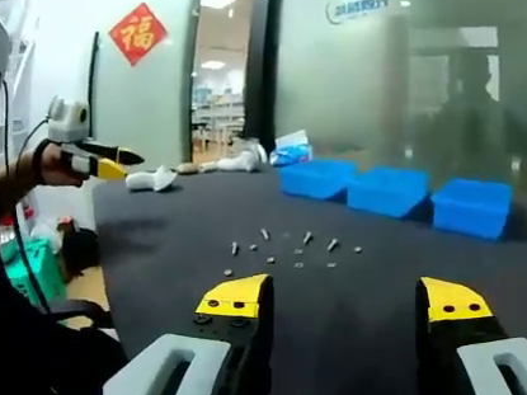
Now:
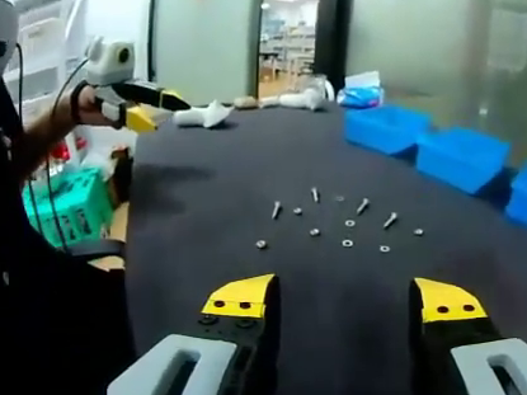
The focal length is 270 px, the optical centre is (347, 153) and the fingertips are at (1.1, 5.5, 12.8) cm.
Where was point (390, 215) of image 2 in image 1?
[331, 241]
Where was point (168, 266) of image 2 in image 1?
[149, 296]
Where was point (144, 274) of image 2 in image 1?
[128, 305]
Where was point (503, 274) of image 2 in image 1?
[442, 270]
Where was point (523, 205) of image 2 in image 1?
[447, 214]
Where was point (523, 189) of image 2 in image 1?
[444, 201]
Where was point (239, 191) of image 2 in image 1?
[198, 236]
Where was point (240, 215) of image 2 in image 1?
[204, 254]
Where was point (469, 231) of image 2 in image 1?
[402, 244]
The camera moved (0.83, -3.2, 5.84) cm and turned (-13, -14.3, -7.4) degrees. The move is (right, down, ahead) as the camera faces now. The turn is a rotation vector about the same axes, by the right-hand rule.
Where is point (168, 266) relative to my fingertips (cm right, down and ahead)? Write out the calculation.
In image 1: (149, 296)
Lens distortion: too large to triangulate
Estimated depth: about 18.5 cm
Right of the camera: about -15.9 cm
Down from the camera: about 10.0 cm
Offset = (right, down, depth) - fingertips = (-15.9, 10.0, 18.5) - (1.1, 5.5, 12.8) = (-17.0, 4.5, 5.7) cm
Between the fingers? no
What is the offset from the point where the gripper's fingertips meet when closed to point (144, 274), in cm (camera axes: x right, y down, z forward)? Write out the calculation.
In image 1: (128, 305)
Lens distortion: too large to triangulate
Estimated depth: about 16.7 cm
Right of the camera: about -17.7 cm
Down from the camera: about 10.6 cm
Offset = (right, down, depth) - fingertips = (-17.7, 10.6, 16.7) - (1.1, 5.5, 12.8) = (-18.8, 5.1, 3.9) cm
Between the fingers? no
